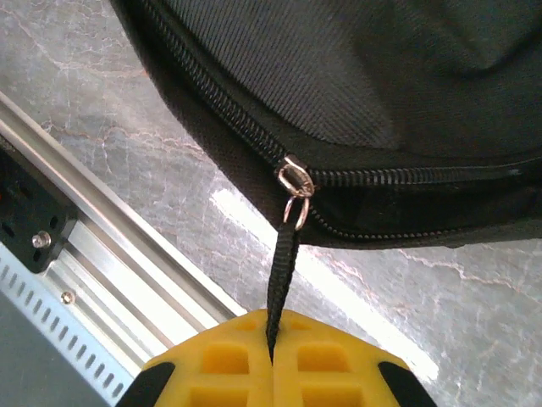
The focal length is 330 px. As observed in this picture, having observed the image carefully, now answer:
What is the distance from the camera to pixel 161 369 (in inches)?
2.41

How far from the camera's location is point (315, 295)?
0.205 metres

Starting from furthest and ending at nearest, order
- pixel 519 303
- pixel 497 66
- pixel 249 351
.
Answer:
pixel 519 303
pixel 497 66
pixel 249 351

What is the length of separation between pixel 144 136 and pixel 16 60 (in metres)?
0.132

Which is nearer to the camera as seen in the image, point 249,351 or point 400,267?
point 249,351

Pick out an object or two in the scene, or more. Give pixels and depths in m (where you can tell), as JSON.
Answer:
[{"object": "rail", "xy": [102, 254], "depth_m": 0.255}, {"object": "black zipper pull strap", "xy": [283, 280]}]

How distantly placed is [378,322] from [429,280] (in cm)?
3.9

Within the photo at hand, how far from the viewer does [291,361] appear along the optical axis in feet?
0.211

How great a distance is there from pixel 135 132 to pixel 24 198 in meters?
0.112

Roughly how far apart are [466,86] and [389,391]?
5.64 inches

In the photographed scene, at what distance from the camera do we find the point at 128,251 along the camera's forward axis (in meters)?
0.246

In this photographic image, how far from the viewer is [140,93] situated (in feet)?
0.743

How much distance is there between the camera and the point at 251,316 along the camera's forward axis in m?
0.084

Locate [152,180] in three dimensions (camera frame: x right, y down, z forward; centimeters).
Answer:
(-8.6, -1.4, 23.2)

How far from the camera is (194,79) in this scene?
4.52 inches

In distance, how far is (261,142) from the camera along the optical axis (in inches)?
4.21

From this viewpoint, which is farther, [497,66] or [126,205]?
[126,205]

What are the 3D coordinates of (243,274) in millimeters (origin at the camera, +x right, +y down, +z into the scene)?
(-20, 49, 219)
